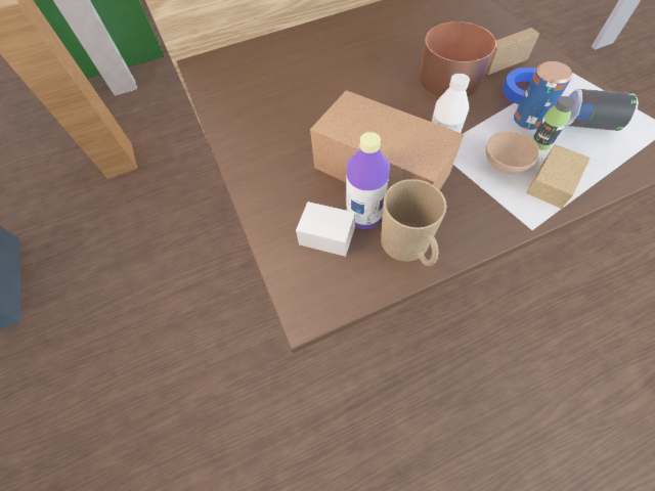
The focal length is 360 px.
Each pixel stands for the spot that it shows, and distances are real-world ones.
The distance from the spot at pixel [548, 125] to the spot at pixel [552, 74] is 9.4 cm.
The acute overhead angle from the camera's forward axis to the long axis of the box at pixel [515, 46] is 68°.
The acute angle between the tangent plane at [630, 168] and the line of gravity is 90°.
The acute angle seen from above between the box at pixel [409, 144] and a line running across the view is 33°.
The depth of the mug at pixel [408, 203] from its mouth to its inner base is 11.2 cm.
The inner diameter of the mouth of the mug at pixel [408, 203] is 9.1 cm.
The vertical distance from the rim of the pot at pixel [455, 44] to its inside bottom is 8.7 cm.
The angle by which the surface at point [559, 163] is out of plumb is 90°.
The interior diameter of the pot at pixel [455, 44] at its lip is 15.0 cm.
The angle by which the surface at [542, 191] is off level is 90°.
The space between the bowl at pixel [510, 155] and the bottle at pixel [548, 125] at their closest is 3.5 cm.
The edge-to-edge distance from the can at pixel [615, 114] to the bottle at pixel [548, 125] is 4.3 cm.
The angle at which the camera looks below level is 60°.
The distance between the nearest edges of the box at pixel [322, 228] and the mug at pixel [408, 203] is 4.9 cm.
